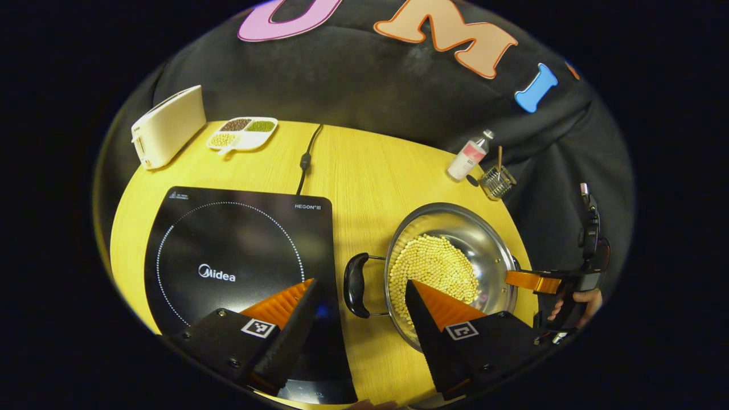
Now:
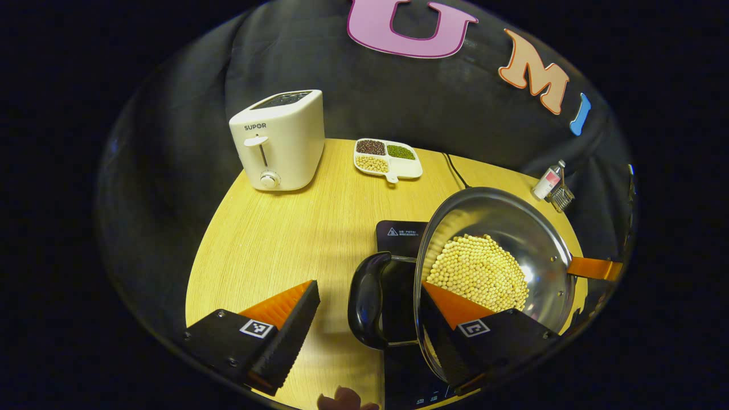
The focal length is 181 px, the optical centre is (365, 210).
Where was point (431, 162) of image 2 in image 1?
[292, 133]
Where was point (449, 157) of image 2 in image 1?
[322, 127]
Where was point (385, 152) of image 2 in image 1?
[243, 128]
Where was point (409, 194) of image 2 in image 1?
[237, 165]
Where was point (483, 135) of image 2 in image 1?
[371, 101]
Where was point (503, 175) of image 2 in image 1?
[405, 149]
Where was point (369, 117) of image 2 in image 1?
[242, 97]
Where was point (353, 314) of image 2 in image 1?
on the gripper
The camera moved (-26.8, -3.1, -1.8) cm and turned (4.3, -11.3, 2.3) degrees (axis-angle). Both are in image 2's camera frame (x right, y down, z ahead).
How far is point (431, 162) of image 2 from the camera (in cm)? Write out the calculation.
In image 1: (292, 133)
Lens distortion: too large to triangulate
Depth ≈ 42.5 cm
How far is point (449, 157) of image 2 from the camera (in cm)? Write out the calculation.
In image 1: (322, 127)
Lens distortion: too large to triangulate
Depth ≈ 45.9 cm
